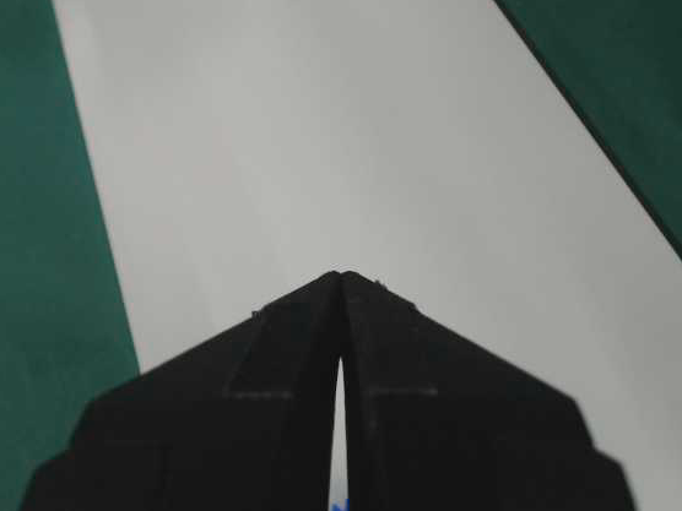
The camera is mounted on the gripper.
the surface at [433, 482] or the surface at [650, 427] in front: surface at [433, 482]
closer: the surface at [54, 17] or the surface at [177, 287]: surface at [177, 287]
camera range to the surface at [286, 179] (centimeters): 38.5
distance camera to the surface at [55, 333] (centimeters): 36.8
